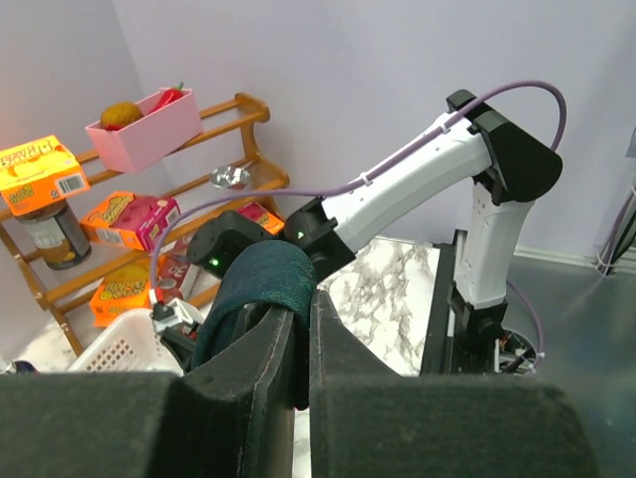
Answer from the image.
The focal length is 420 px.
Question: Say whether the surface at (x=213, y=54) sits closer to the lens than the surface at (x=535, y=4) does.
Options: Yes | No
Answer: No

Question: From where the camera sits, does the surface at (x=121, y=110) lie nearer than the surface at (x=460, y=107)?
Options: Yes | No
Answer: No

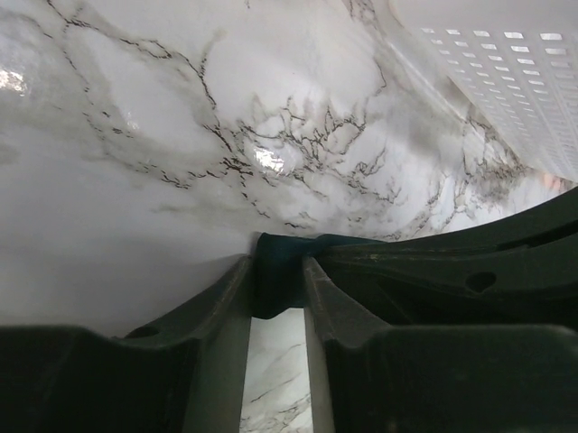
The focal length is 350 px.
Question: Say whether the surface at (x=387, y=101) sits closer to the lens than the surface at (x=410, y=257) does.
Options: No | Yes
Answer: No

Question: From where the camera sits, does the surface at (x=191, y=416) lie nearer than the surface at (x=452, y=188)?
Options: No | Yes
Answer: Yes

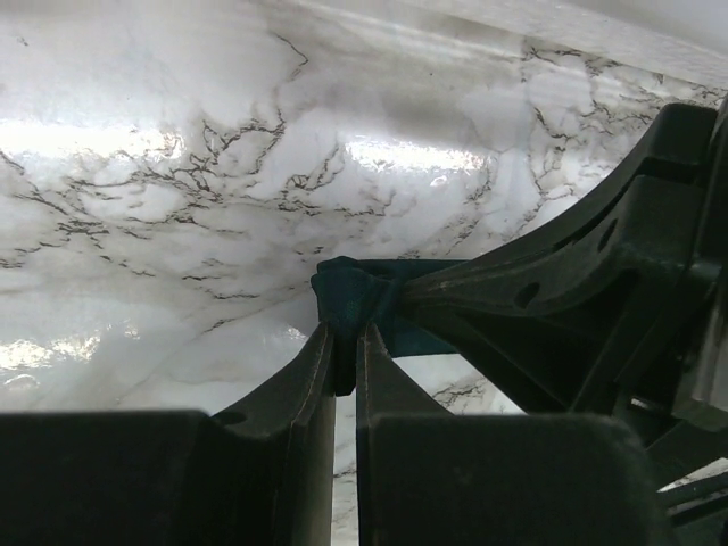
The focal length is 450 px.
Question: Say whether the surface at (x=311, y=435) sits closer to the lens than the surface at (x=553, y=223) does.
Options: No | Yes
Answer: Yes

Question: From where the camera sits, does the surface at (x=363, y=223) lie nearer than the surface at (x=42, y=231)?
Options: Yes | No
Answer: No

